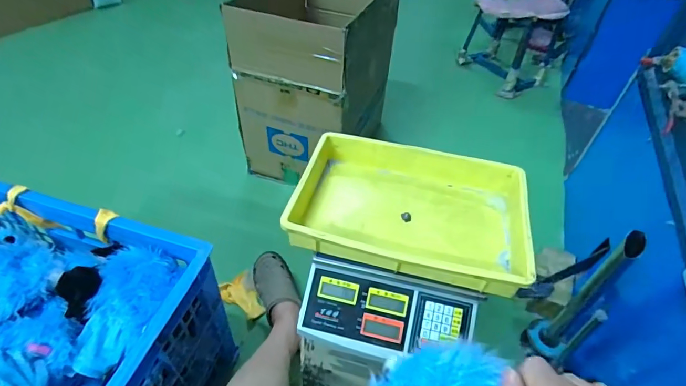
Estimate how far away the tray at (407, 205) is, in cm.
64.3
